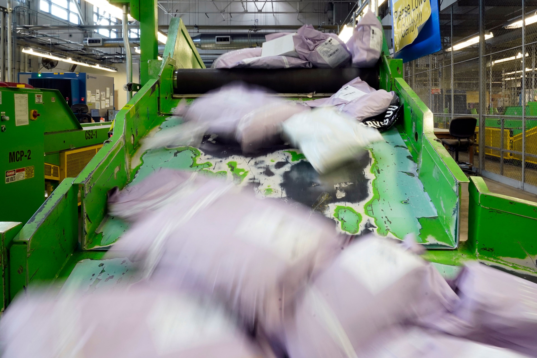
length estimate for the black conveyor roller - 1.0 m
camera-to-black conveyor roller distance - 2.3 m
